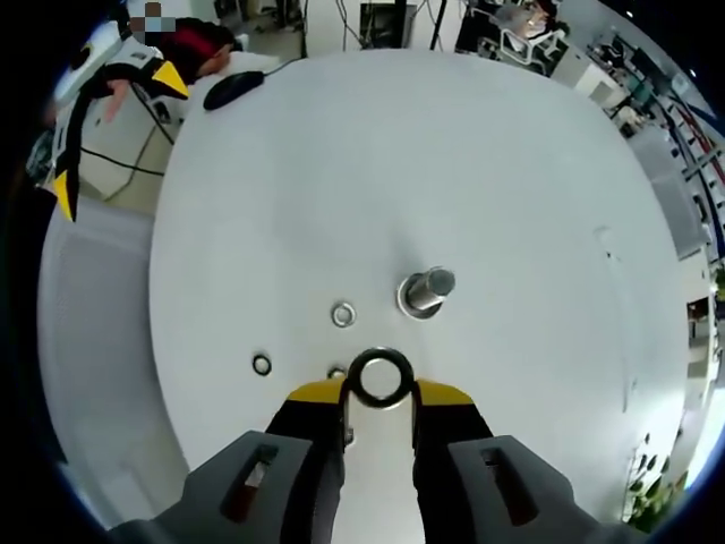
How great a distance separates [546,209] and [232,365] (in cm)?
37.2

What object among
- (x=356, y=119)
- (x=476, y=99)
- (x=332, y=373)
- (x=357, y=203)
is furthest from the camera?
(x=476, y=99)

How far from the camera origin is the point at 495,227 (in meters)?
0.215

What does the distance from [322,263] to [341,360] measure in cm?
8.2

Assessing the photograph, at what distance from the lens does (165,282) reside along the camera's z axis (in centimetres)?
19.0

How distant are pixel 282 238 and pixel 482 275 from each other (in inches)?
7.21

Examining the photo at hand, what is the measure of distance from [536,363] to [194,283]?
0.345m

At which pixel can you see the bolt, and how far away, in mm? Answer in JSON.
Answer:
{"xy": [428, 288], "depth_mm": 131}

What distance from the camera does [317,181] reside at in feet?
0.721

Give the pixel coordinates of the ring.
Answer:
(381, 379)

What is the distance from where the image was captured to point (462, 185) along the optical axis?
0.225 m

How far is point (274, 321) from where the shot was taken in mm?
187

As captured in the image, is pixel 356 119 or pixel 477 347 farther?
pixel 356 119

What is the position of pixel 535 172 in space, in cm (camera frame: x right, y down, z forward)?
(21.3, -13.6, 23.8)

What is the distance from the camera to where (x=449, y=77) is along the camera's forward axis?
0.283 m

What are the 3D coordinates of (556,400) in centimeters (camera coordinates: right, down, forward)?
(19.7, 13.1, 17.3)

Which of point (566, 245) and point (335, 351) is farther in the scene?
point (566, 245)

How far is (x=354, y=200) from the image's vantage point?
0.707ft

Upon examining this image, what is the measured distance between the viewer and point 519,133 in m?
0.257
